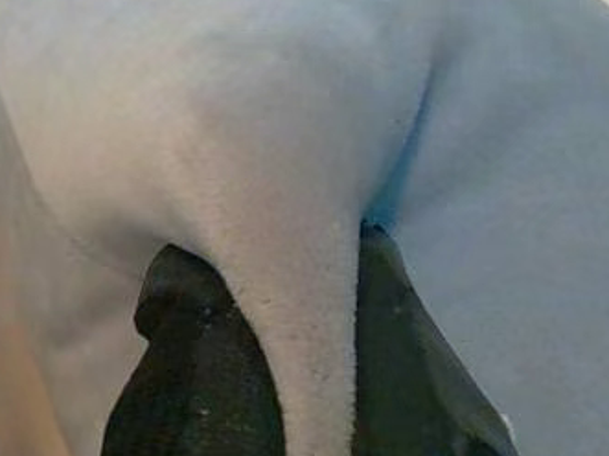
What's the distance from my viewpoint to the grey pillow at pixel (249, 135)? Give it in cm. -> 7.7 centimeters
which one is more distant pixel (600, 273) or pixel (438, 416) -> pixel (600, 273)
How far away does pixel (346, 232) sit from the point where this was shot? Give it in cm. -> 7.6 centimeters
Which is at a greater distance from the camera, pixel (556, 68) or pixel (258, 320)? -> pixel (556, 68)
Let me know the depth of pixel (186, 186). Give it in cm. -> 7.5 centimeters
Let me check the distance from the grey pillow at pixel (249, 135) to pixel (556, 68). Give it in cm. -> 8.2 centimeters
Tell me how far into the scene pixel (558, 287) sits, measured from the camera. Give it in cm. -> 12.0 centimeters
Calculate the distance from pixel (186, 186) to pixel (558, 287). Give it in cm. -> 6.9 centimeters
